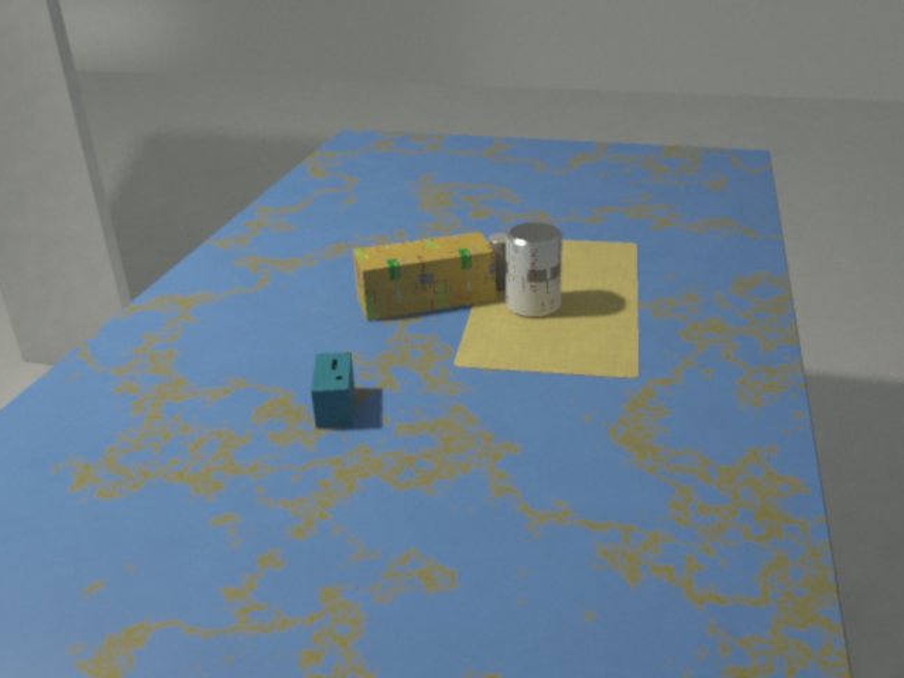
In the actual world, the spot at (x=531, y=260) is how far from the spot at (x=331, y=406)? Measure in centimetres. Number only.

33.7

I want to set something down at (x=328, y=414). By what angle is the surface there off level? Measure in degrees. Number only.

90

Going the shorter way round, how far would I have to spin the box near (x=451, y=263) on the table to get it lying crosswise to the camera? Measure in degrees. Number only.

16

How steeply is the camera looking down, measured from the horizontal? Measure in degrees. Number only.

30

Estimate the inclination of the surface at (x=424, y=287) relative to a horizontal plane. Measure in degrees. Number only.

90

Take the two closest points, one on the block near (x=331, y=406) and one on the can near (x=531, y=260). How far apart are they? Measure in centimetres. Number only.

25.9

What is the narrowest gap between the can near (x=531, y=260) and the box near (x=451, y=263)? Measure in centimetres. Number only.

1.7

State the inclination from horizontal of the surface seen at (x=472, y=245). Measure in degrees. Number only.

0

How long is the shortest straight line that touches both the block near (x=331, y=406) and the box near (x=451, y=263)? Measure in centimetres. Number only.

16.1

